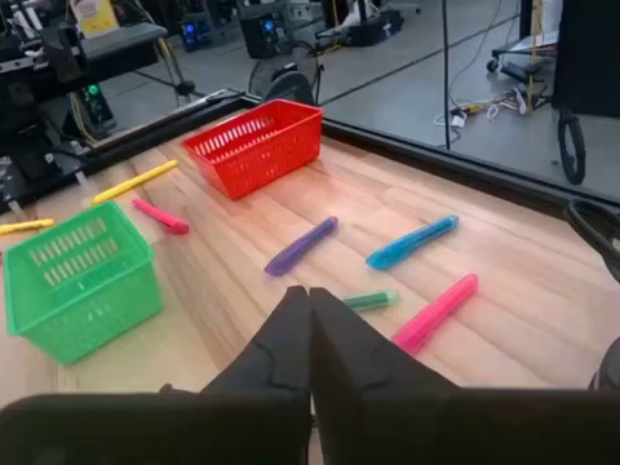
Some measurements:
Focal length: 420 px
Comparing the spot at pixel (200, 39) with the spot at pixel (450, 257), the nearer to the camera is the spot at pixel (450, 257).
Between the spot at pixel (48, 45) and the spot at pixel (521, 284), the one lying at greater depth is the spot at pixel (48, 45).
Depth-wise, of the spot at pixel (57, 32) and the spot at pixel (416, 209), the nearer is the spot at pixel (416, 209).
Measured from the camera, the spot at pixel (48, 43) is 44.3 centimetres away.
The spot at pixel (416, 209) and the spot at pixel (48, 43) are 44.1 centimetres apart.
